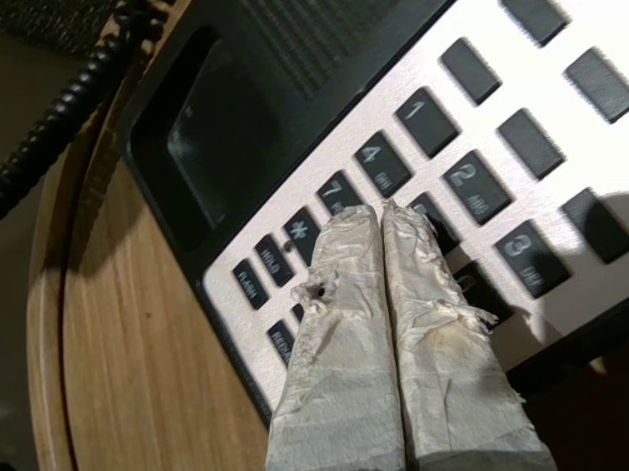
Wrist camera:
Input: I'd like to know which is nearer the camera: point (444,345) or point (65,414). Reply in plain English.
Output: Point (444,345), by the look of it.
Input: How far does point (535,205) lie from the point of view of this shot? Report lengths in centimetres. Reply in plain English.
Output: Looks like 11.5 cm.
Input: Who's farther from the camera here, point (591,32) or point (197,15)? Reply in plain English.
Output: It would be point (197,15).
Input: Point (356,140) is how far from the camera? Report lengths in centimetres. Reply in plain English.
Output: Point (356,140) sits about 14.1 cm away.
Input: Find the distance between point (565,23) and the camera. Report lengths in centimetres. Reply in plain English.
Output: That's 11.2 cm.
